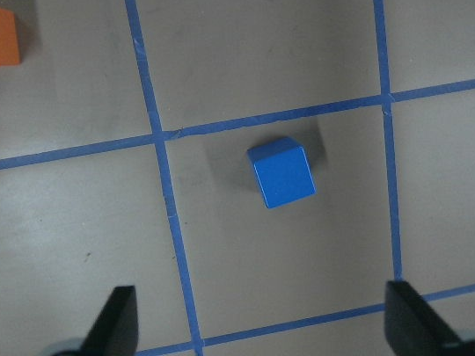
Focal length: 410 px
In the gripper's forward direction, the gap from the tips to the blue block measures 22 centimetres.
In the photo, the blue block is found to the right of the gripper.
